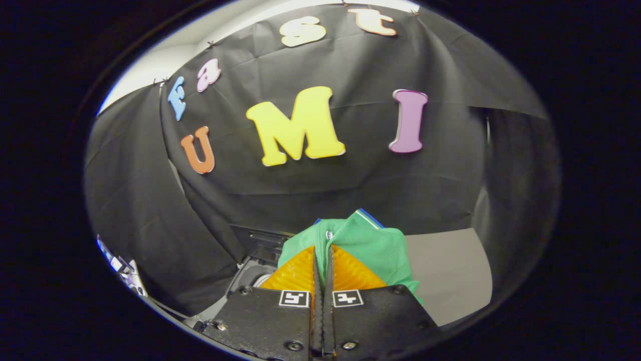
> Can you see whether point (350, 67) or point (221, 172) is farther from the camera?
point (221, 172)
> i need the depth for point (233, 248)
~1155 mm
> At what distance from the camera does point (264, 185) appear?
~759 mm
